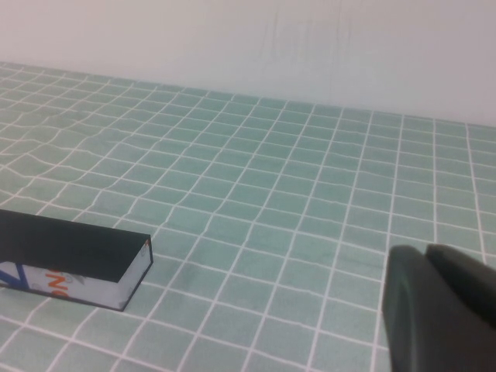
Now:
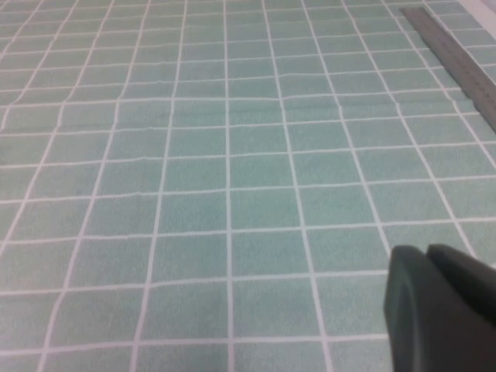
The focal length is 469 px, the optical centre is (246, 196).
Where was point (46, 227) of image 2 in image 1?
[227, 331]
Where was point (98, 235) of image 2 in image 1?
[264, 352]
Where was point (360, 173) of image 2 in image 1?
out of view
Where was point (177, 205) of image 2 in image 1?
[329, 346]
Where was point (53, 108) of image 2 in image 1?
[244, 223]
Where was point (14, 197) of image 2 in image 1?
[207, 296]
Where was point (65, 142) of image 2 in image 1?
[249, 258]
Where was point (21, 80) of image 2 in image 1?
[223, 190]
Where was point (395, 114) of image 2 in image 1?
out of view
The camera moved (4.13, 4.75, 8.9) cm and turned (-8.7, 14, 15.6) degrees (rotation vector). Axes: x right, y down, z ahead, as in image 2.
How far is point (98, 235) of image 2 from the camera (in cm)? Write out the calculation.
Match in image 1: (264, 352)
Lens distortion: small
Corrected for the turn = (264, 352) rotated by (8.7, -14, -15.6) degrees = (182, 283)
Shift in x = 182 - 98 = 84 px
Pixels from centre = 182 - 246 = -64 px
Depth = (focal length × move right - pixels from centre × move ahead) / shift = (469 × 4.13 - (-64) × 8.9) / 84 = (1936.97 - (-569.6)) / 84 = 2506.57 / 84 = 29.8 cm
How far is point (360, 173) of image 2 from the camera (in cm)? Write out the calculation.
Match in image 1: out of view, so can't triangulate
Depth ≈ 34.1 cm
